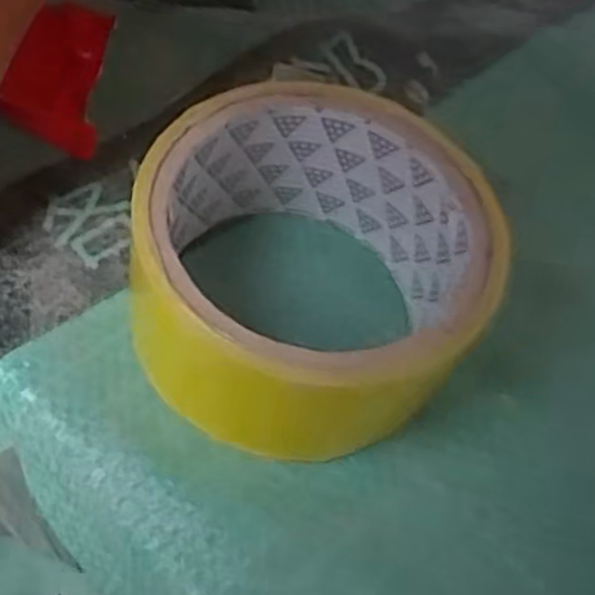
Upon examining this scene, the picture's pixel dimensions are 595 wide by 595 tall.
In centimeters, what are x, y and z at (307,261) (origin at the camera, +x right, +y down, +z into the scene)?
(0.2, -1.1, 25.1)

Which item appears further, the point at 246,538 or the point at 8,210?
the point at 8,210

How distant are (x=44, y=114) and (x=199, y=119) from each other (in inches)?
2.99

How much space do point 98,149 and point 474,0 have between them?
0.154 metres

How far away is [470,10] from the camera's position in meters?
0.307

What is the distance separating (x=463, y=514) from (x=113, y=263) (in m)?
0.122

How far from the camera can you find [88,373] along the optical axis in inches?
8.22

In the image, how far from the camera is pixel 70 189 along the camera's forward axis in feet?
0.795

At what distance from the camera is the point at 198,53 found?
27.6cm

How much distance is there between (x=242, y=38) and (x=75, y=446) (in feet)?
0.518

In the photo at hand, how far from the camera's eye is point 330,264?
0.252 meters

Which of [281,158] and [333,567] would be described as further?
[281,158]

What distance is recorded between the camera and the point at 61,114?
0.840 ft

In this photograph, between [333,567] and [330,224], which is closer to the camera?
[333,567]

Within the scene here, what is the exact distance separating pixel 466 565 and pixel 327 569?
0.120 ft

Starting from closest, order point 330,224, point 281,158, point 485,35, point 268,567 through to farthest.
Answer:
point 268,567 → point 281,158 → point 330,224 → point 485,35

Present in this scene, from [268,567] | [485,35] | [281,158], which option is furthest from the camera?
[485,35]

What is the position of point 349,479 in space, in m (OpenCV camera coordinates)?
(0.013, 0.049, 0.210)

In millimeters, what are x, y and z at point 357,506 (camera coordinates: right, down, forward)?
(15, 55, 206)

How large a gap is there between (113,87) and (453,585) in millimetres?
187

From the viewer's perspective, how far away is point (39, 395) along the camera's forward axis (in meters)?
0.202

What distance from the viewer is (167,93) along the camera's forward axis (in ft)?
0.878

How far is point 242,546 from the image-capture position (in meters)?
0.192
